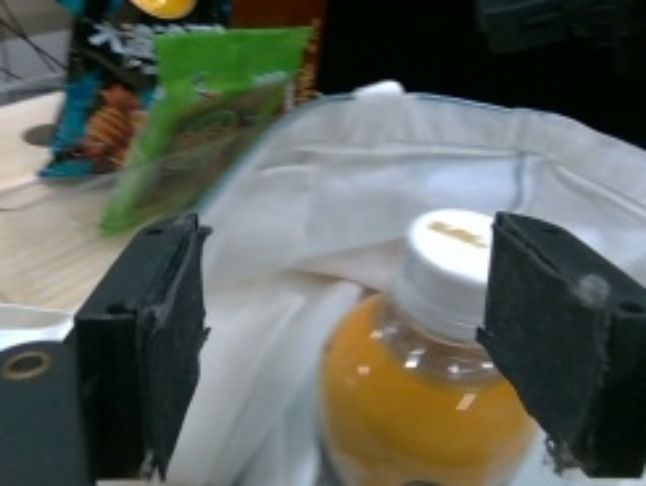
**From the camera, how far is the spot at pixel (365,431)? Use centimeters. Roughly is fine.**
14 centimeters.

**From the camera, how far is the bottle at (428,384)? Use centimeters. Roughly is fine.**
14 centimeters.

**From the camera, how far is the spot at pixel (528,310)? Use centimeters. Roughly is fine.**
9 centimeters.

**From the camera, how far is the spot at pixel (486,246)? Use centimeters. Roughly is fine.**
13 centimeters.

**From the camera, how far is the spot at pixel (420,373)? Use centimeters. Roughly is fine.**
14 centimeters.

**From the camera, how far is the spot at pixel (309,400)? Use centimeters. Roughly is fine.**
29 centimeters.

